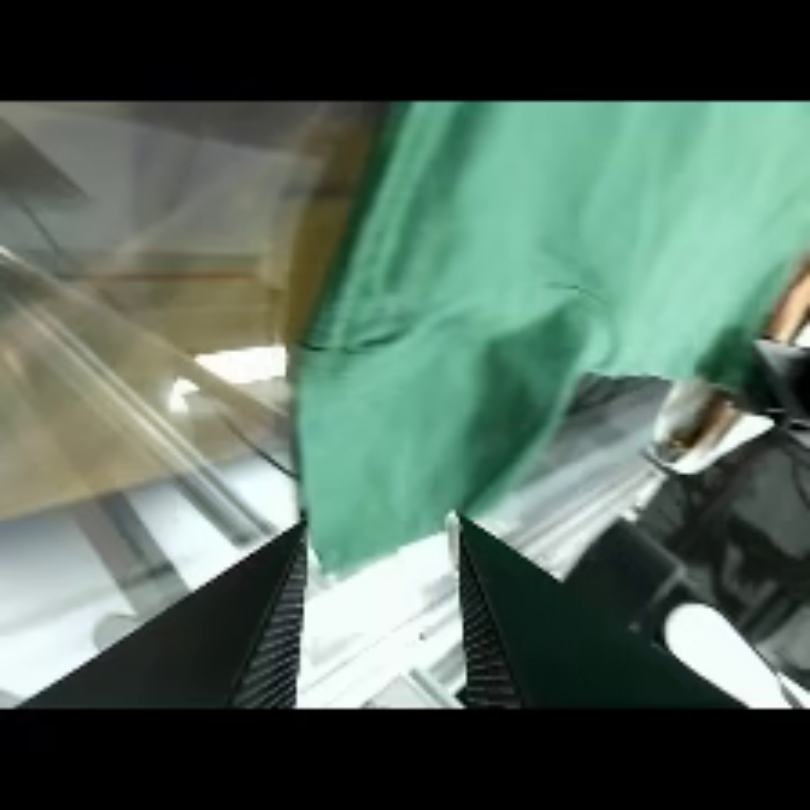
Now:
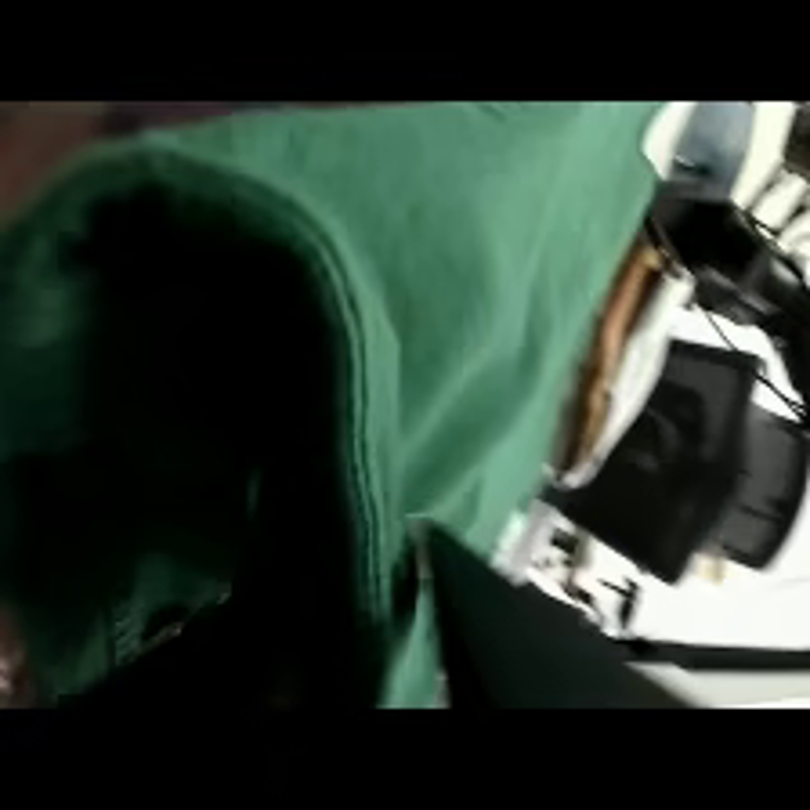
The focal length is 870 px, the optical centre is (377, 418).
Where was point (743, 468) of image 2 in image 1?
out of view
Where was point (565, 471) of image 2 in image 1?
[682, 450]
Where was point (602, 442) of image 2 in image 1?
[731, 433]
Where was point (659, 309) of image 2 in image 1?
out of view
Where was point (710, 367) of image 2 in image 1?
out of view
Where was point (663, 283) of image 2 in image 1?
out of view
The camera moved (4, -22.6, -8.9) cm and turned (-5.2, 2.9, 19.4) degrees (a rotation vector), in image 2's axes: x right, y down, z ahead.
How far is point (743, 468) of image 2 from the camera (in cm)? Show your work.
Match in image 1: out of view, so can't triangulate
Estimated depth ≈ 174.8 cm
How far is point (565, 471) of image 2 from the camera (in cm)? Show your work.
Match in image 1: (682, 450)
Lens distortion: small
With the camera's turn undone = (682, 450) rotated by (5.2, -2.9, -19.4) degrees = (616, 278)
Disparity in y = 278 − 471 = -193 px
Pixels from centre = 278 − 418 = -140 px
Depth = (focal length × move down − pixels from centre × move ahead) / disparity = (870 × (-22.6) − (-140) × (-8.9)) / (-193) = (-19662 − 1246) / (-193) = -20908 / (-193) = 108.3 cm
